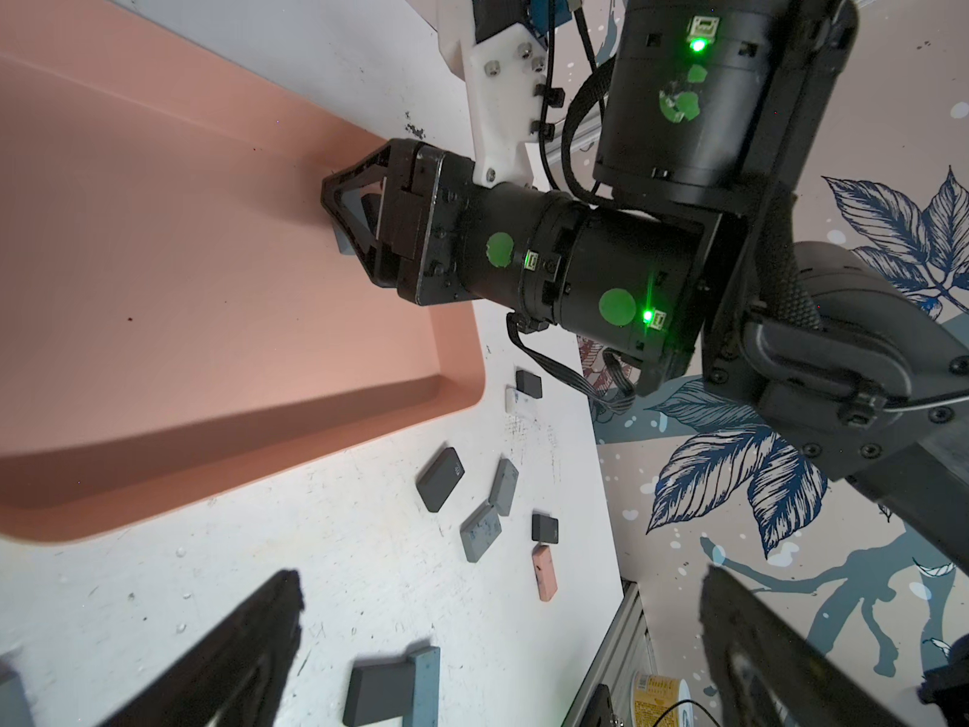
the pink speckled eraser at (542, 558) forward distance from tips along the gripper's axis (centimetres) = 23
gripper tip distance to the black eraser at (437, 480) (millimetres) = 229
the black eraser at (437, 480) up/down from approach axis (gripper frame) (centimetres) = down 14
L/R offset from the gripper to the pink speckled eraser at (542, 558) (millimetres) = right 48
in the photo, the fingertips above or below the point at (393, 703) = above
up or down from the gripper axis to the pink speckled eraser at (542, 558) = down
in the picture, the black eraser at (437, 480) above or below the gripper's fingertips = above
